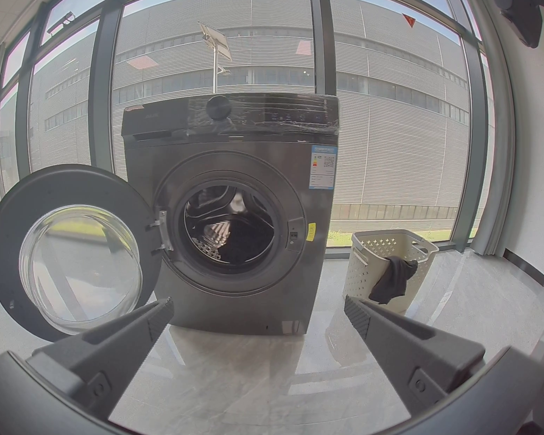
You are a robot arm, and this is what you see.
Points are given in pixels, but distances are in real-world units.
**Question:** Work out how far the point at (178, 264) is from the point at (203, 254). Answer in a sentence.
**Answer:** The distance is about 9.3 cm.

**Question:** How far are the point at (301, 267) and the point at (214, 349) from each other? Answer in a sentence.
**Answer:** I get 47.2 cm.

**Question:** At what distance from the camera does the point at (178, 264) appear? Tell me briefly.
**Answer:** Approximately 54.4 cm.

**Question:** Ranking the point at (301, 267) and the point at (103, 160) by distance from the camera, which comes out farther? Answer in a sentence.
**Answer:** The point at (103, 160) is further.

